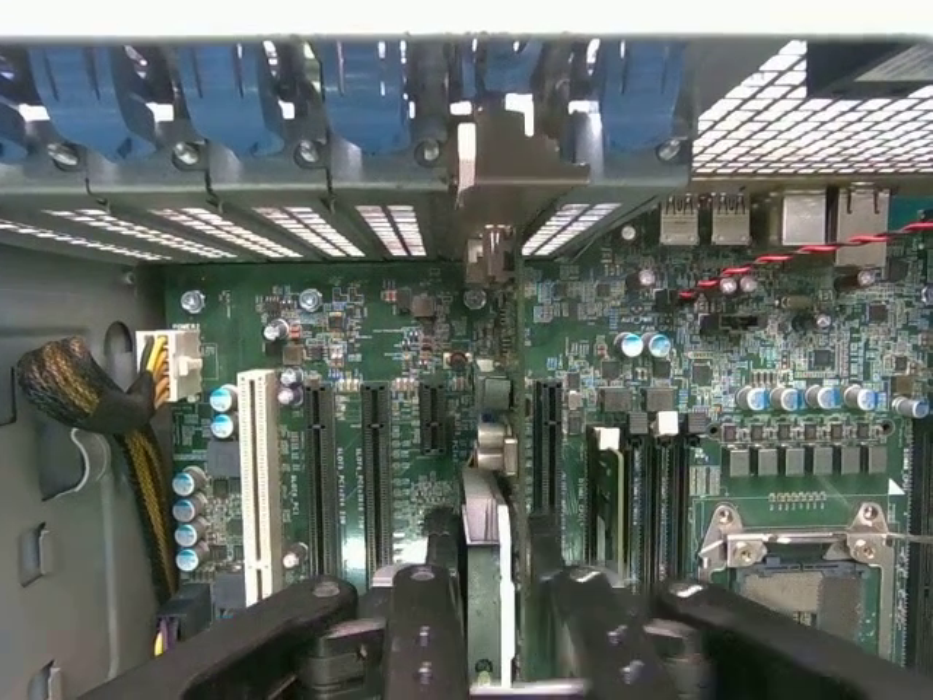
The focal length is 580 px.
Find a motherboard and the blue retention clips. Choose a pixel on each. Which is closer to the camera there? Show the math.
Motherboard: at (729, 439), depth ≈ 21.1 cm
Blue retention clips: at (366, 95), depth ≈ 8.2 cm
Comparison: 8.2 < 21.1
Closer to the camera: blue retention clips
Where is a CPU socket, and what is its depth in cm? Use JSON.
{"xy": [809, 560], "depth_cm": 21.3}
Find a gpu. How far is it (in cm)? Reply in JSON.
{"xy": [492, 541], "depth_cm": 13.3}
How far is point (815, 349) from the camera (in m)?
0.21
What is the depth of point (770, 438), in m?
0.21
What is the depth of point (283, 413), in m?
0.20
